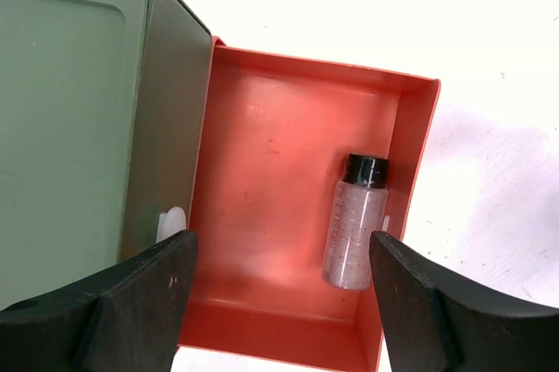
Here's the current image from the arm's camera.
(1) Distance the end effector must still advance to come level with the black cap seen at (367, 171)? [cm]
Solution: 8 centimetres
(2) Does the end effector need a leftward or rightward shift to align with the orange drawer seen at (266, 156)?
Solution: Left
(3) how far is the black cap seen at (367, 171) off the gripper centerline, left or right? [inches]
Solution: Right 2 inches
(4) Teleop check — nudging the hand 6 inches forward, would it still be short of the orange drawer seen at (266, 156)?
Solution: No
